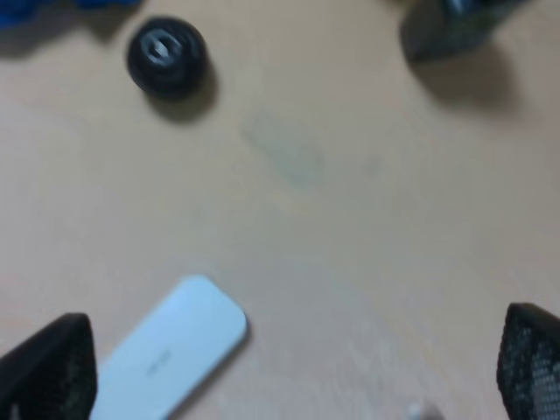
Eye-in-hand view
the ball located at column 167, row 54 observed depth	0.36 m
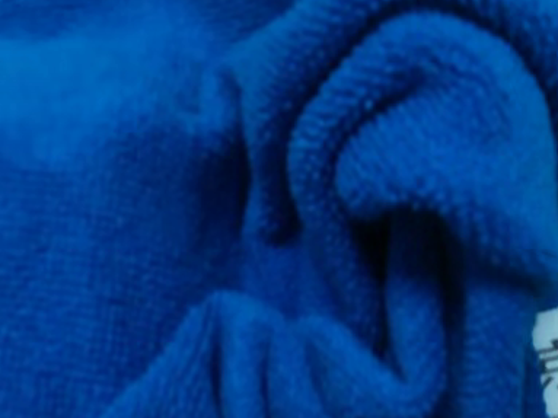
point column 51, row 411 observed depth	0.12 m
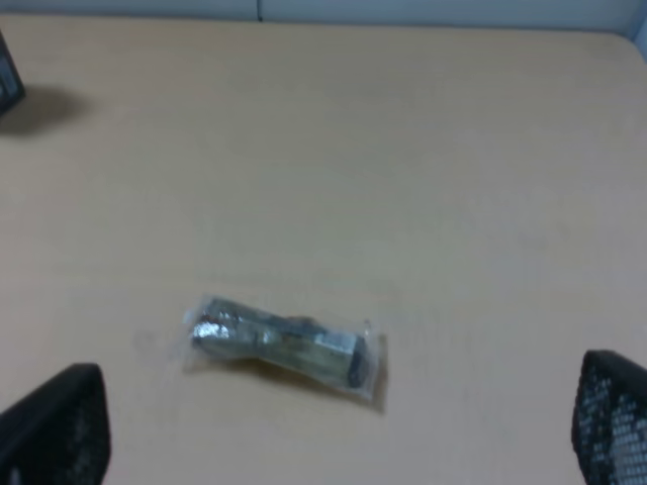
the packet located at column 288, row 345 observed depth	0.38 m
